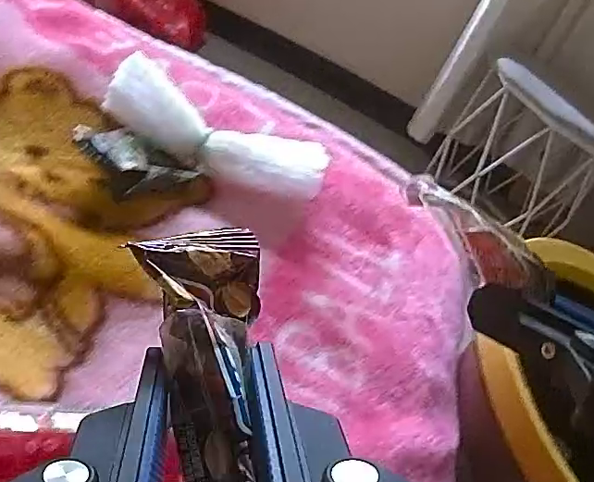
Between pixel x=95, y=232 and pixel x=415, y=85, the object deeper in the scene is pixel x=415, y=85.
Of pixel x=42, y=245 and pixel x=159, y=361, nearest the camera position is pixel x=159, y=361.
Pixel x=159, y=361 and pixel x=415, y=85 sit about 155.7 centimeters from each other.
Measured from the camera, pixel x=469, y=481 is 30.2 centimeters away.
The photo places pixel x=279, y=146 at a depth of 34.4 centimeters.
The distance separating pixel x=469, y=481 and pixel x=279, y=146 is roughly 23.0 centimeters.
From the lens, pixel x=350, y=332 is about 29.8 centimeters away.
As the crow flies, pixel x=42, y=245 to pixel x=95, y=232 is 3.0 centimeters.
